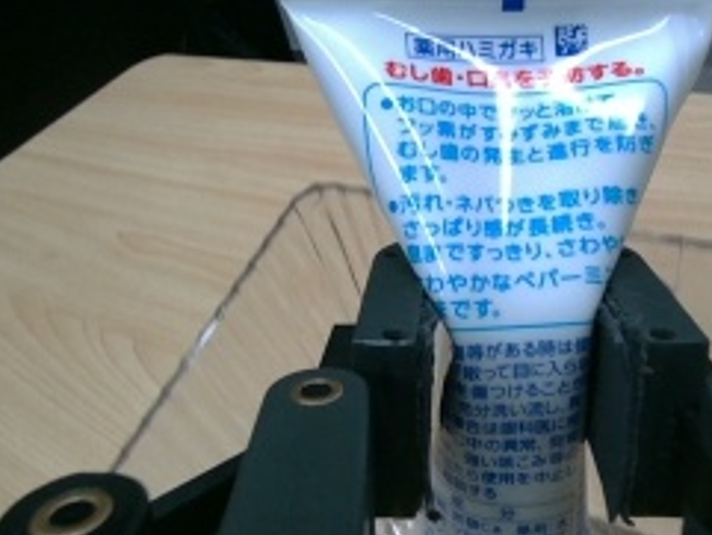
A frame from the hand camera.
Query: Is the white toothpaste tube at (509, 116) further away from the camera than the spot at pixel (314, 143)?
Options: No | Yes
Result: No
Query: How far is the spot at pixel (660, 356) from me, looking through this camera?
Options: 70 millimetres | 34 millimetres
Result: 70 millimetres
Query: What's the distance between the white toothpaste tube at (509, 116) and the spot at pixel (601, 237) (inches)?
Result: 0.8 inches
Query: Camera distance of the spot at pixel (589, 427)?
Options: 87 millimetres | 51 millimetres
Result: 87 millimetres
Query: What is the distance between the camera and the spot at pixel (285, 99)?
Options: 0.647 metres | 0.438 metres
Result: 0.438 metres
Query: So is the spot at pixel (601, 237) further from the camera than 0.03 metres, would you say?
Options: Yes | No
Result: Yes
